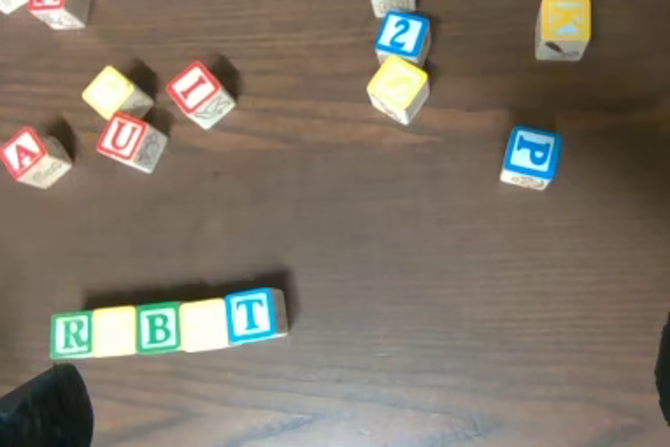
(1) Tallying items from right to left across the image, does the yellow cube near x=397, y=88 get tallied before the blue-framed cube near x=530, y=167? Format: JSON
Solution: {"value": "no"}
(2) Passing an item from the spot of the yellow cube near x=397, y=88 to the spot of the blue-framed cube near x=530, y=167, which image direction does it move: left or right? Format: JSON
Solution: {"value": "right"}
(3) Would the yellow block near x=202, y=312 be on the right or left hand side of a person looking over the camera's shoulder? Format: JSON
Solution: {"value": "left"}
